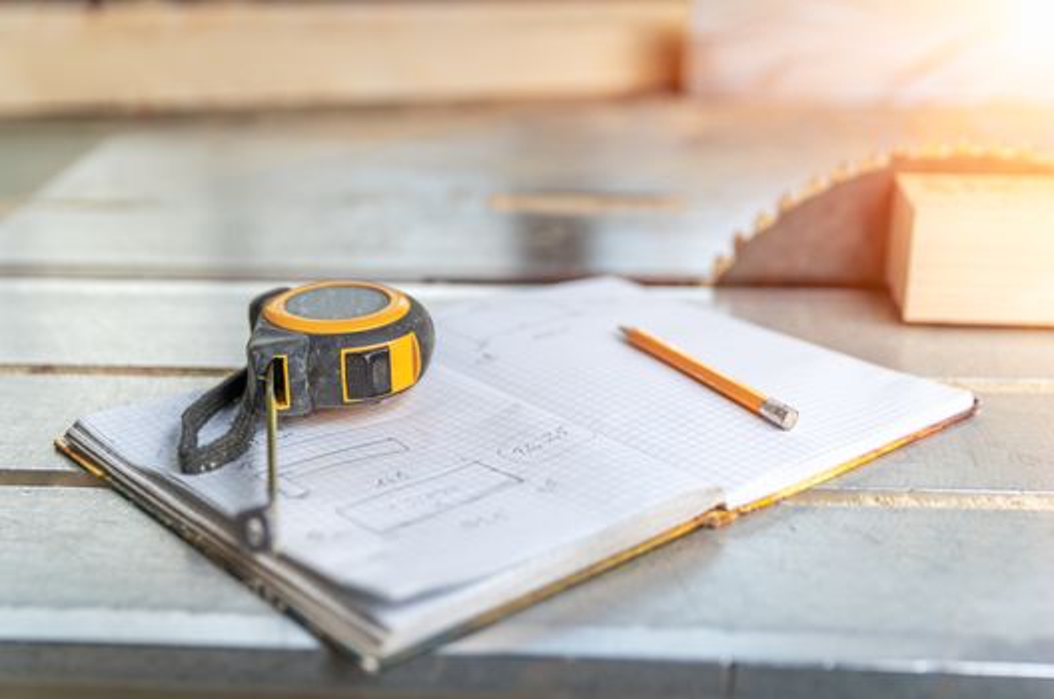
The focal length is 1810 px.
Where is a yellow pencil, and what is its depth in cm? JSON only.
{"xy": [713, 378], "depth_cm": 61.4}
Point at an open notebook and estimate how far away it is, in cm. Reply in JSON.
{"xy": [516, 464], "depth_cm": 55.1}
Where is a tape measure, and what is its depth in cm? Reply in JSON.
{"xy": [310, 368], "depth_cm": 56.4}
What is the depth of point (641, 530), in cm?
52.1
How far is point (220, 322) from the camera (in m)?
0.73
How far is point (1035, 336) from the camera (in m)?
0.70
